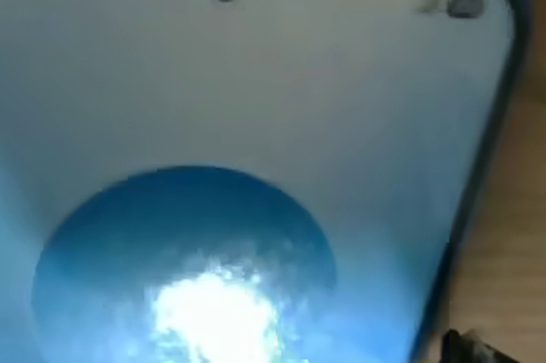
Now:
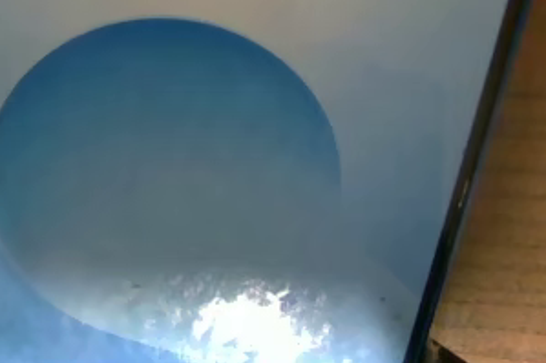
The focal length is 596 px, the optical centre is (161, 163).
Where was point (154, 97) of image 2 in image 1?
[193, 226]
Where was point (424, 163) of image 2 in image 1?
[418, 262]
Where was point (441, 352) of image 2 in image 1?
on the gripper
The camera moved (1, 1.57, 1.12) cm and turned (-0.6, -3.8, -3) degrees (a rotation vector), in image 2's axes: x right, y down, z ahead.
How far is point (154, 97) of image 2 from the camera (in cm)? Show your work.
In image 1: (193, 226)
Lens distortion: small
With the camera's turn undone = (193, 226) rotated by (0.6, 3.8, 3) degrees = (230, 223)
Parallax in y = 223 − 97 = 126 px
Pixels from centre = 223 − 163 = 60 px
Depth = (focal length × move down − pixels from centre × move ahead) ÷ parallax = (596 × 1.57 − 60 × 1.12) ÷ 126 = (935.72 − 67.2) ÷ 126 = 868.52 ÷ 126 = 6.9 cm
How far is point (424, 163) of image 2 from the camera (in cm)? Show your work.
In image 1: (418, 262)
Lens distortion: small
With the camera's turn undone = (418, 262) rotated by (0.6, 3.8, 3) degrees = (460, 273)
Parallax in y = 273 − 163 = 110 px
Pixels from centre = 273 − 163 = 110 px
Depth = (focal length × move down − pixels from centre × move ahead) ÷ parallax = (596 × 1.57 − 110 × 1.12) ÷ 110 = (935.72 − 123.2) ÷ 110 = 812.52 ÷ 110 = 7.4 cm
